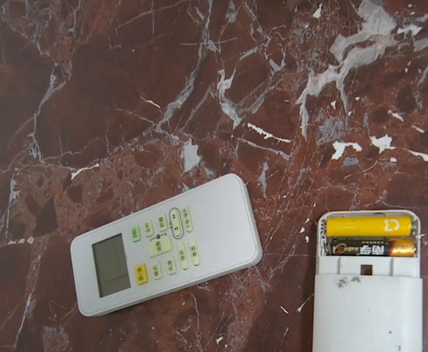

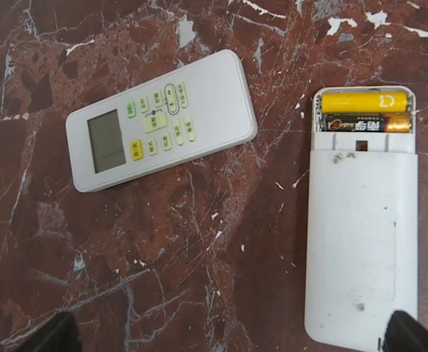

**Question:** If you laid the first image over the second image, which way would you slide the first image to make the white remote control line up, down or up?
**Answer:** Up.

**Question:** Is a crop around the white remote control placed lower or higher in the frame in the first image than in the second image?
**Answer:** Lower.

